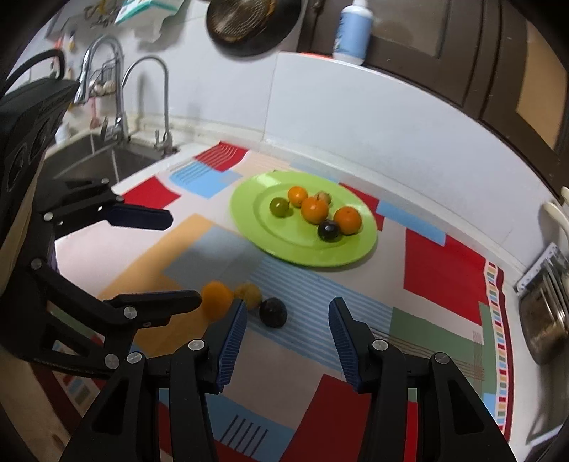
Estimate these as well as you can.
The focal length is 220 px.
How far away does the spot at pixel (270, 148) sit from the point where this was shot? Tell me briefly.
Somewhere near 429 mm.
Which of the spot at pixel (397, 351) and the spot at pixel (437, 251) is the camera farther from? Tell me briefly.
The spot at pixel (437, 251) is the farther one.
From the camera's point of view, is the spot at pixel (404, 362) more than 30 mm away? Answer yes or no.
yes
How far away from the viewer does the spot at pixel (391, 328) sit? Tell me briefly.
Roughly 216 mm.
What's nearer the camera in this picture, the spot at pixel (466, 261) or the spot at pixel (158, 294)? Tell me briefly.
The spot at pixel (158, 294), I think.
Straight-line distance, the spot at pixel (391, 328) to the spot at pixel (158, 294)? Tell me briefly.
The distance is about 231 mm.
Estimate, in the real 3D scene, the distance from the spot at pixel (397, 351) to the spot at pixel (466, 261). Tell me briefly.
I'd say 399 mm.
